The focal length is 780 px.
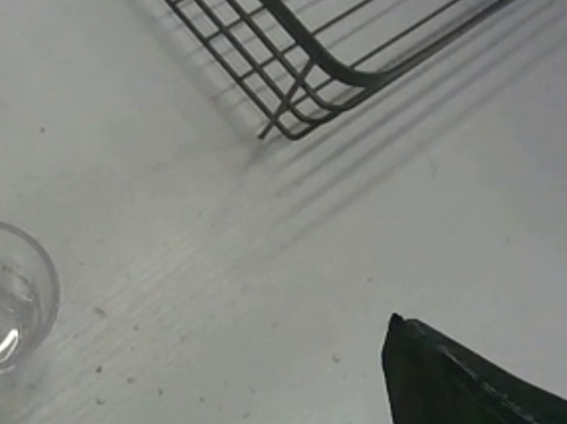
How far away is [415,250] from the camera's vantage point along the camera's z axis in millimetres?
449

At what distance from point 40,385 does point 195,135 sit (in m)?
0.16

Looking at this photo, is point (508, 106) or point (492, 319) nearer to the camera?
point (492, 319)

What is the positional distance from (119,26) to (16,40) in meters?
0.06

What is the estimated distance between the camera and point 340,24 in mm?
498

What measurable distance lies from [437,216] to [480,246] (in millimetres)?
31

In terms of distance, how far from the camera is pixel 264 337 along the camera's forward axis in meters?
0.40

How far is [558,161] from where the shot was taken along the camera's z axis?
20.04 inches

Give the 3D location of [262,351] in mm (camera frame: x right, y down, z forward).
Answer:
(-11, 72, 395)

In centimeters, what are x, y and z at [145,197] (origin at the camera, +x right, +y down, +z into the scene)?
(-7.4, -0.8, 40.9)

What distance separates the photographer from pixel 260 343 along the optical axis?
39.6cm

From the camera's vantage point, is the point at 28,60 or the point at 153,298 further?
the point at 28,60

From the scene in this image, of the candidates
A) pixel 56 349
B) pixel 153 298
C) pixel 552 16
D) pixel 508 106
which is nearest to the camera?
pixel 56 349

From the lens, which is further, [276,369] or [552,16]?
[552,16]

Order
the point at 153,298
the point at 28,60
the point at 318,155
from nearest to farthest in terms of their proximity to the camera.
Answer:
1. the point at 153,298
2. the point at 28,60
3. the point at 318,155

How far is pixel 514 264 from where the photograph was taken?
0.47m

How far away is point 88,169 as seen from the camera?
40.5 centimetres

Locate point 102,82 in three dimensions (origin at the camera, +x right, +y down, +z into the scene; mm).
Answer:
(-102, -73, 428)

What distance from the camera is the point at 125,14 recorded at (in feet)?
1.48

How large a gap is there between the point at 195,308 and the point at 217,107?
0.12 m

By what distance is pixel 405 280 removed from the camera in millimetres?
439

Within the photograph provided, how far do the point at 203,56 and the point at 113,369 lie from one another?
7.61 inches

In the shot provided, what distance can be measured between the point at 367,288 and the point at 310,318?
3.9cm
